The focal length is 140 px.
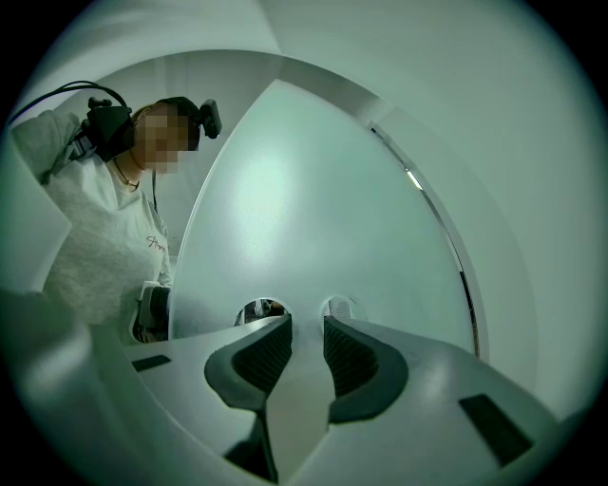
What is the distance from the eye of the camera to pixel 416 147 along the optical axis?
603mm

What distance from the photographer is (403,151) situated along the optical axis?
0.69m

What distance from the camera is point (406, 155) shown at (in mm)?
678

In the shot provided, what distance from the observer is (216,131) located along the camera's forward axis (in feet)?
1.08

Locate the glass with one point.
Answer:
(304, 209)

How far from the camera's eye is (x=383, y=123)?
2.662 feet
